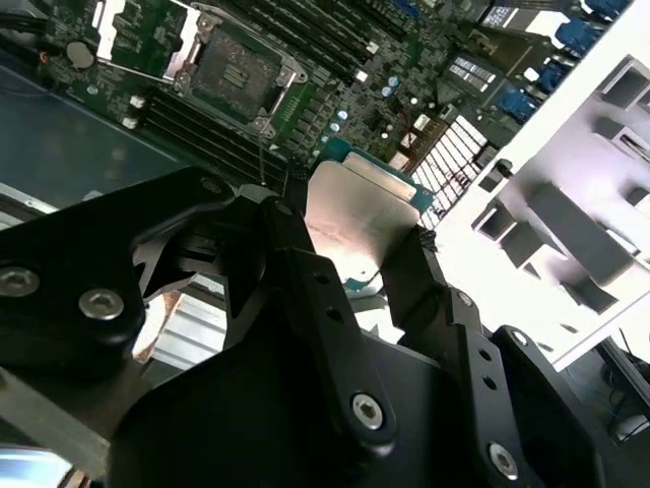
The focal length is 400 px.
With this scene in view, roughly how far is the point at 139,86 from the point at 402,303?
304mm

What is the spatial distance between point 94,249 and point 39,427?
29 millimetres

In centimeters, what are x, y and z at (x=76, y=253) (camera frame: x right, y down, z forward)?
(-4.3, 0.2, 6.9)

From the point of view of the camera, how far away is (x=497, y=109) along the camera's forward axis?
23.9 cm

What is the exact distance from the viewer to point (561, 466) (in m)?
0.083

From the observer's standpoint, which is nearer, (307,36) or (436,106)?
(307,36)

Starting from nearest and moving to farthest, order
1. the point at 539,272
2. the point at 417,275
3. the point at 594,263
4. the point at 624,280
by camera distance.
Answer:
the point at 417,275, the point at 624,280, the point at 594,263, the point at 539,272

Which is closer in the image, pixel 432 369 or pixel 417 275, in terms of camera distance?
pixel 432 369

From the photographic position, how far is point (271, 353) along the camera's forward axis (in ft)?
0.242

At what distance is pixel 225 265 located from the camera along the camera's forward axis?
10.6cm

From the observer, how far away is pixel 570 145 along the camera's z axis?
0.377 meters

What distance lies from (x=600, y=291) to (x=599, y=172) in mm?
140

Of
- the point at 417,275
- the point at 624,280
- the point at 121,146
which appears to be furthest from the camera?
the point at 121,146

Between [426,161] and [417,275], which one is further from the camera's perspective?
[426,161]

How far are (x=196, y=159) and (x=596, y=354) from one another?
196.7 centimetres

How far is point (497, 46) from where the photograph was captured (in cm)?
25.9

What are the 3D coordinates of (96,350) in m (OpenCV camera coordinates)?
(-0.033, 0.016, 0.059)

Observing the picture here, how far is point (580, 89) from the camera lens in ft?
0.635

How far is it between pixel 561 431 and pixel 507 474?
32mm

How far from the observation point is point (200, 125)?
353 millimetres

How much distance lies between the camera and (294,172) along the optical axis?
0.446 ft

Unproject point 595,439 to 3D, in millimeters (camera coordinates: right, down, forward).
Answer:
(56, 41, 82)

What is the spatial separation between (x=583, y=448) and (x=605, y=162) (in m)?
0.393
